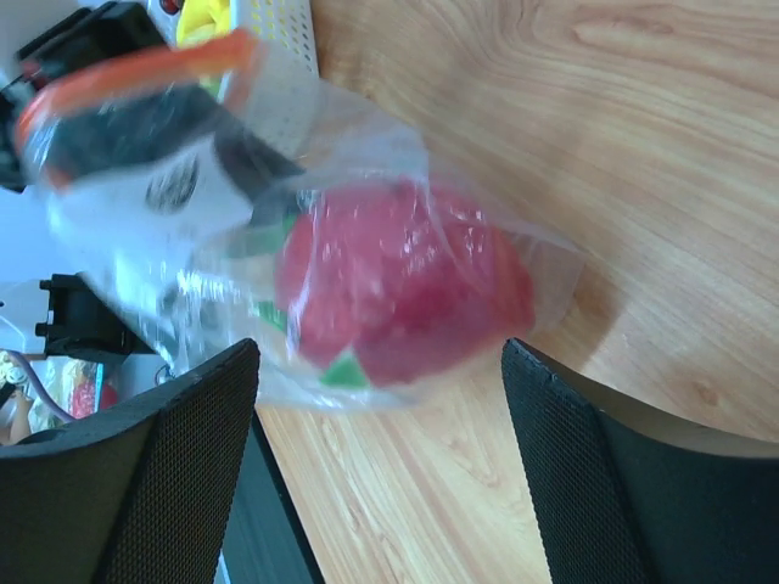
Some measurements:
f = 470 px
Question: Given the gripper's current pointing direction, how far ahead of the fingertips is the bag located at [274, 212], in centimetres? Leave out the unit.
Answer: 5.4

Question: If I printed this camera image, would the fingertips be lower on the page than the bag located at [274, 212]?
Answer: yes

